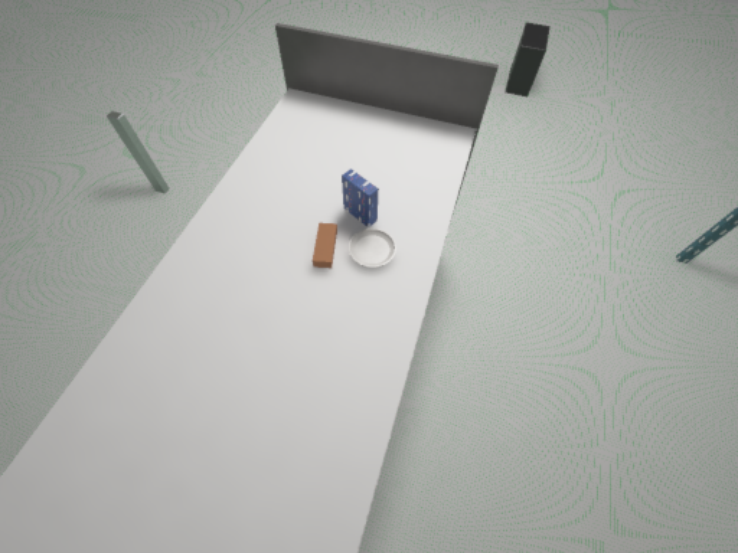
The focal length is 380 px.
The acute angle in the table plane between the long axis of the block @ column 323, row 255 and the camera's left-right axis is 86°.
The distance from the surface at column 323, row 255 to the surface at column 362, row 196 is 7.9 in.
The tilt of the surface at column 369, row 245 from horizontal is 0°.
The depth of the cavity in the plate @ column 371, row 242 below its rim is 0.5 in.
